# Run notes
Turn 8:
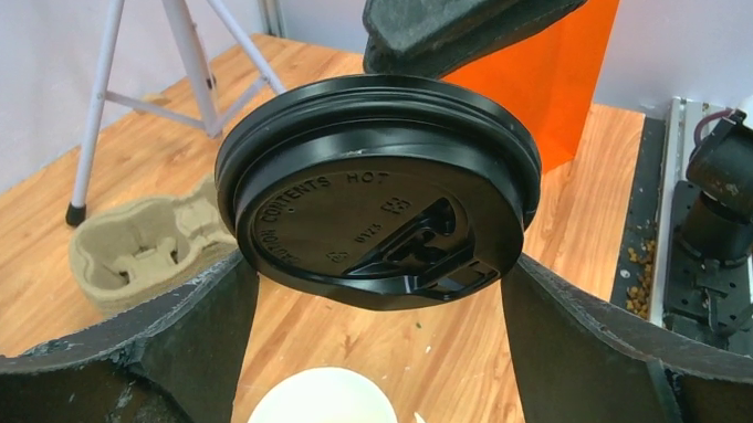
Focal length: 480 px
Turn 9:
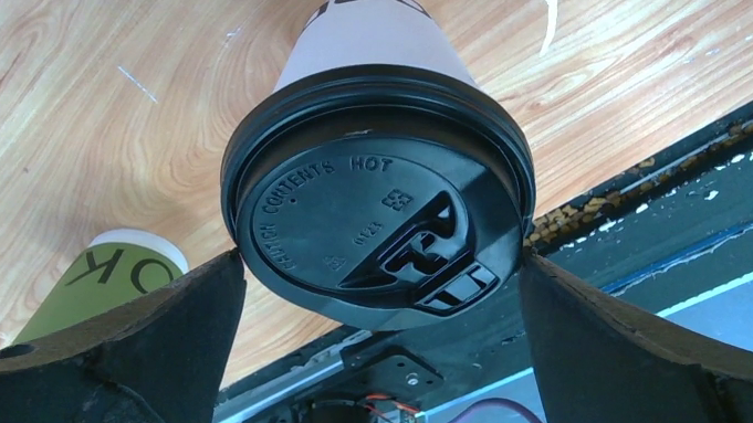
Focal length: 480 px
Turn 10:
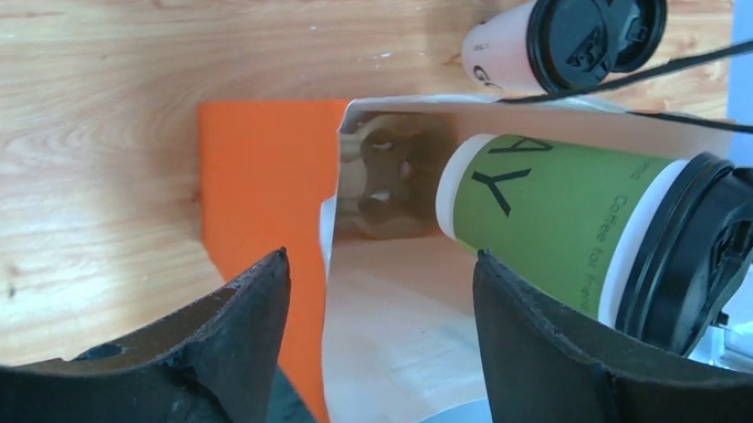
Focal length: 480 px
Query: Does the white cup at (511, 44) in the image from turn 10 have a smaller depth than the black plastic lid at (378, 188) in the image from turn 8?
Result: No.
